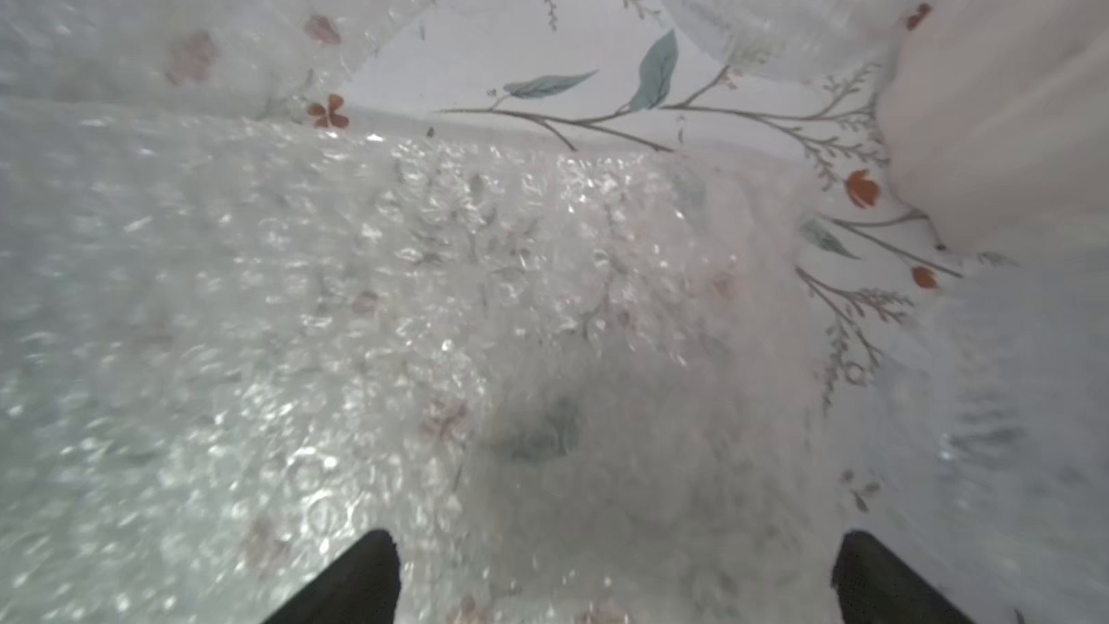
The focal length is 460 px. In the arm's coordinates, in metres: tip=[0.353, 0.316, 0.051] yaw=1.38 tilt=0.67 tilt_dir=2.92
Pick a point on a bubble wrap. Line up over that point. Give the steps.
Bubble wrap: pixel (302, 337)
Spot straight below the gripper: (619, 522)
Offset right in the picture ≈ -0.090 m
Offset up in the picture ≈ 0.047 m
Picture right, in the arm's axes = (cos(yaw), sin(yaw)) = (cos(1.38), sin(1.38)) = (0.190, 0.982)
Picture up, in the arm's axes = (-sin(yaw), cos(yaw)) = (-0.982, 0.190)
Move = offset right × picture right + offset up × picture up = -0.090 × (0.190, 0.982) + 0.047 × (-0.982, 0.190) = (-0.063, -0.079) m
New position = tip + move = (0.353, 0.316) + (-0.063, -0.079) = (0.290, 0.237) m
Distance to move = √((-0.063)² + (-0.079)²) = 0.101 m
Lined up before moving (within 0.02 m)? 0.101 ≥ 0.02, so no
